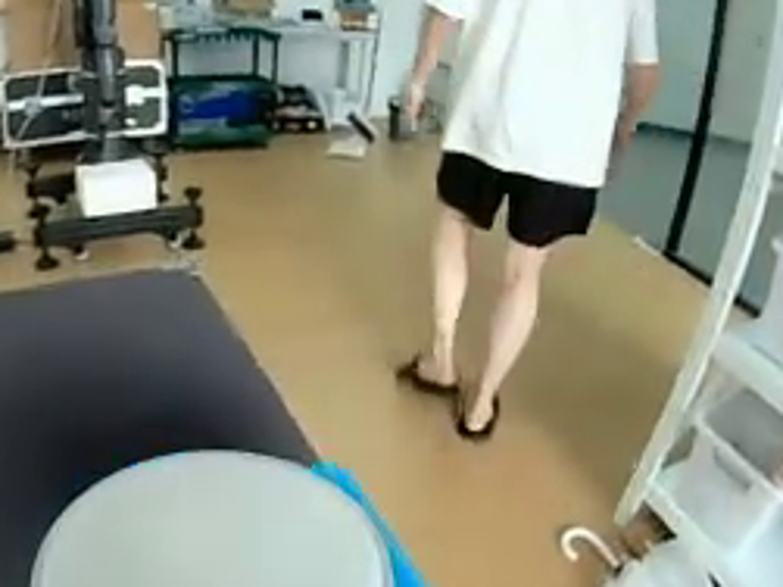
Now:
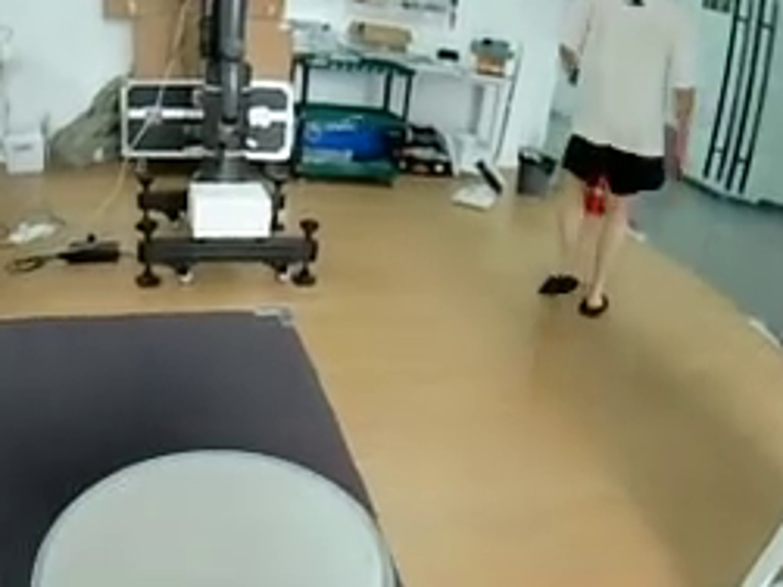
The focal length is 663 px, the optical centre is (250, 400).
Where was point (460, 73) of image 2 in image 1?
[325, 31]
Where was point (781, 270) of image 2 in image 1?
[653, 184]
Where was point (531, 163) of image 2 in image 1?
[401, 111]
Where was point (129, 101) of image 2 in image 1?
[7, 94]
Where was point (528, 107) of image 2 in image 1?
[394, 57]
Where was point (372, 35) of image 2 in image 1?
[237, 5]
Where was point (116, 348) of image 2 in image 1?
[60, 309]
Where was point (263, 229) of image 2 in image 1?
[150, 201]
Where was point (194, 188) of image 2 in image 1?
[80, 171]
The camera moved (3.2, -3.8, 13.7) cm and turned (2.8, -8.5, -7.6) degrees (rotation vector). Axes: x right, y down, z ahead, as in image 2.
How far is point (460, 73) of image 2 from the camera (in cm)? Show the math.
Match in image 1: (325, 31)
Lens distortion: too large to triangulate
Depth by eye ~ 376.5 cm
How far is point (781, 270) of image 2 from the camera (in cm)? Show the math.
Match in image 1: (653, 184)
Lens distortion: too large to triangulate
Depth by eye ~ 248.7 cm
